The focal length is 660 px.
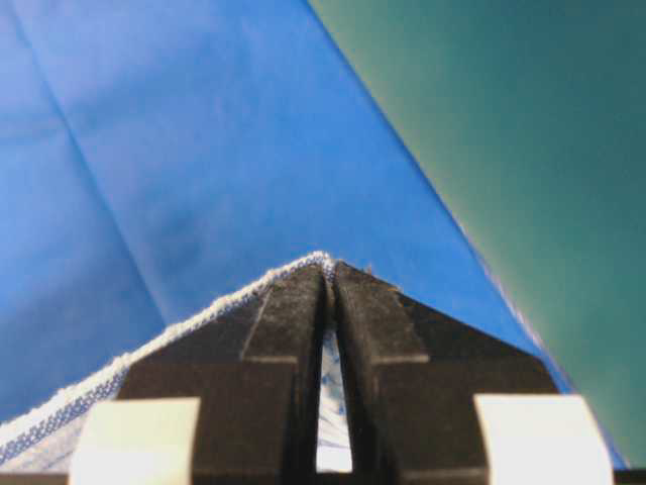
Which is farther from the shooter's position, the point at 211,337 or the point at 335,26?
the point at 335,26

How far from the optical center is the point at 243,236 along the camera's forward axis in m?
0.347

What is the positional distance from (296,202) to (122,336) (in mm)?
114

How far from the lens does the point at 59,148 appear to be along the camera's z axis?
1.206 feet

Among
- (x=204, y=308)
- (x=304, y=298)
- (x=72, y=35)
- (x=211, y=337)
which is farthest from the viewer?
(x=72, y=35)

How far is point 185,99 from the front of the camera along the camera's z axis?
386 mm

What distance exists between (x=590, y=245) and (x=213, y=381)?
319 mm

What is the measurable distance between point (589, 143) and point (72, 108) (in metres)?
0.303

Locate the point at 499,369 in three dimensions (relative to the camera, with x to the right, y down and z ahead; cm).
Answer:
(2.3, 1.5, 8.3)

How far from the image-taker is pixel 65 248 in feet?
1.117

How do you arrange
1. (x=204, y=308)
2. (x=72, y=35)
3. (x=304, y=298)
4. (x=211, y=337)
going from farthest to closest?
(x=72, y=35) > (x=204, y=308) > (x=304, y=298) > (x=211, y=337)

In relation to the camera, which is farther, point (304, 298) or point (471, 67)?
point (471, 67)

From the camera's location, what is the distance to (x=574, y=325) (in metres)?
0.333

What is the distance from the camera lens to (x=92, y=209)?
351mm

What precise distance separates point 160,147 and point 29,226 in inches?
3.23

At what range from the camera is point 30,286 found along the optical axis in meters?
0.330

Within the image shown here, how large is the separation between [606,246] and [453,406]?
1.026 feet

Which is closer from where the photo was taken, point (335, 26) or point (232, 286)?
point (232, 286)

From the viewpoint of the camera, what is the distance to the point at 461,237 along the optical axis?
353 mm

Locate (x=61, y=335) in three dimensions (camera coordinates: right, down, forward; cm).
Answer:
(-12.6, 4.1, 32.0)

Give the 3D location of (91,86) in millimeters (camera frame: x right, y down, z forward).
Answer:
(-134, -98, 387)

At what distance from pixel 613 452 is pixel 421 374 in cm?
26.7

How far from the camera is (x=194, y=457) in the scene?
0.223 ft
